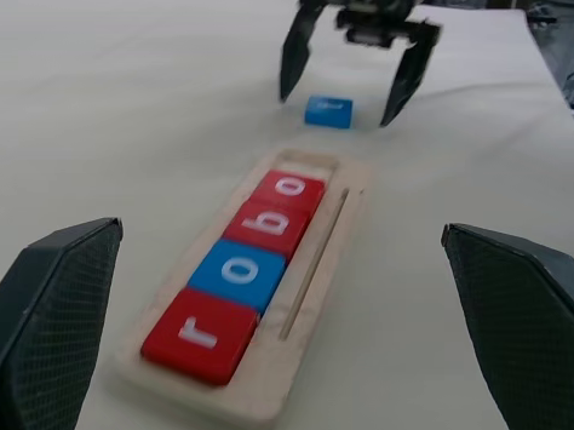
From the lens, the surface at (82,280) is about 8 cm away.
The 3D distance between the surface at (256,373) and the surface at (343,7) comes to 26 cm.
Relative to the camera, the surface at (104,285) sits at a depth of 9 cm.
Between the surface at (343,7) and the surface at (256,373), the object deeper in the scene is the surface at (343,7).
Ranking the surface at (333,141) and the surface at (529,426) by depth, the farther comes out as the surface at (333,141).
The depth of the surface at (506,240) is 9 cm.
